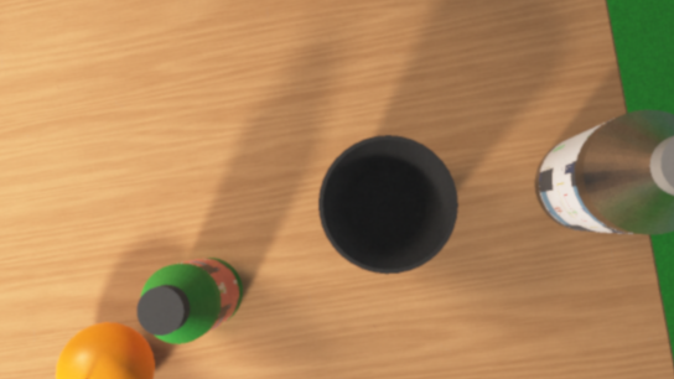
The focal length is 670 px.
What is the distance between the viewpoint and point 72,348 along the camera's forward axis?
469 millimetres

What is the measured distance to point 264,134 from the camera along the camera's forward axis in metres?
0.522

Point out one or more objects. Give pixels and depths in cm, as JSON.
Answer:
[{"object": "cup", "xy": [388, 204], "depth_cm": 50.8}, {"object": "bottle", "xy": [631, 175], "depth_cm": 34.9}]

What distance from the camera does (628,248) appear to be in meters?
0.497

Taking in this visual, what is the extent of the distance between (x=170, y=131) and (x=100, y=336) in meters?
0.165

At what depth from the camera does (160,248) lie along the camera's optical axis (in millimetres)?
524

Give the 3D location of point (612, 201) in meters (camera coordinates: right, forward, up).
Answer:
(0.148, 0.364, -0.006)

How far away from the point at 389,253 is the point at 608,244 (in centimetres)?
16.4

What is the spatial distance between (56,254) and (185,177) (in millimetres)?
123

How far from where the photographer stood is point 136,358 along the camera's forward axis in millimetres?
474

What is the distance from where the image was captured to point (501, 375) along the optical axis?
500mm

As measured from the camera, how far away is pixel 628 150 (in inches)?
13.88

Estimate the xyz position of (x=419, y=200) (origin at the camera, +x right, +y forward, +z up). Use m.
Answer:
(0.062, 0.506, -0.008)

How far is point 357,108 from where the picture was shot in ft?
1.696
